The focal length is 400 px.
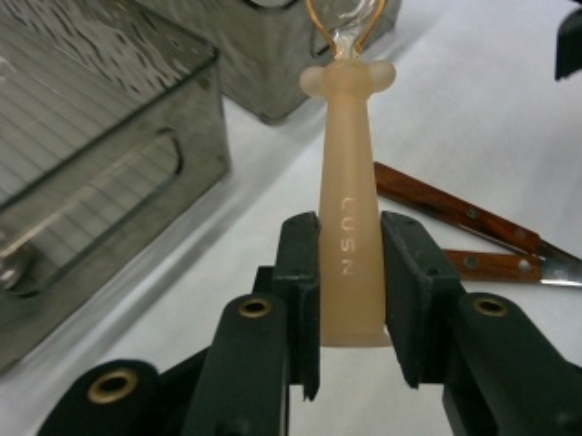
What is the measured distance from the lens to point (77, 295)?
177 mm

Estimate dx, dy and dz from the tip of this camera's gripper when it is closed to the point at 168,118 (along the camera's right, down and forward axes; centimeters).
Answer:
(-6.5, -4.7, 4.6)

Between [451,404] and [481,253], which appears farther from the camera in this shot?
[481,253]

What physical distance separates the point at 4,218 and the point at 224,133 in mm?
102

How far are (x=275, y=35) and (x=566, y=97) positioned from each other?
219 millimetres

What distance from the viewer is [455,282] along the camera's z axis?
6.0cm

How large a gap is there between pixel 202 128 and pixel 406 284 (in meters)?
0.140

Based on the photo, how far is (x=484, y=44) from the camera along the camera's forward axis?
11.68 inches

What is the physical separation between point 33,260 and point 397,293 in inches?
7.32

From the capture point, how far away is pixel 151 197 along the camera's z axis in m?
0.179

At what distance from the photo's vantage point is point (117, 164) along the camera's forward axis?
15.0 centimetres

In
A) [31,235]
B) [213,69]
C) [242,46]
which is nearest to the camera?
[31,235]

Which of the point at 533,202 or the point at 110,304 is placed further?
the point at 533,202

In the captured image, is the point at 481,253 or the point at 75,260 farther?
the point at 481,253

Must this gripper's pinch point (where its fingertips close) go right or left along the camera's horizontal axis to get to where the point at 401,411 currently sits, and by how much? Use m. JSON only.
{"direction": "right", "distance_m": 0.030}

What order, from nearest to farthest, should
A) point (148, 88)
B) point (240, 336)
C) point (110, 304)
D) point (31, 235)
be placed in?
point (240, 336) → point (31, 235) → point (110, 304) → point (148, 88)

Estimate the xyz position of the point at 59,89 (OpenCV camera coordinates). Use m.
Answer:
(-0.145, -0.081, 0.257)

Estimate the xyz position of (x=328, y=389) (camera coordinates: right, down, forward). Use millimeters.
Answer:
(16, 74, 169)

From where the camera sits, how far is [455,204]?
0.206 meters

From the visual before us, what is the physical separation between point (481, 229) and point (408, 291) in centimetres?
15.9

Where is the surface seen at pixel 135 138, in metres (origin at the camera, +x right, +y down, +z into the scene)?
(-0.058, -0.029, 0.151)

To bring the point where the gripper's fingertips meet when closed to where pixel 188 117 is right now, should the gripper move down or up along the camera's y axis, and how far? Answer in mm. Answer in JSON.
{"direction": "up", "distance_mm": 50}

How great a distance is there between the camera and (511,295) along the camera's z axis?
19.2 cm

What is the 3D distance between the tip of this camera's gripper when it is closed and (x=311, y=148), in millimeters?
136

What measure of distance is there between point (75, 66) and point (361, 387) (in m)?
0.265

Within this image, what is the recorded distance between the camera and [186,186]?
19.8 centimetres

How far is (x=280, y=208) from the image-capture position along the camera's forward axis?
21.7cm
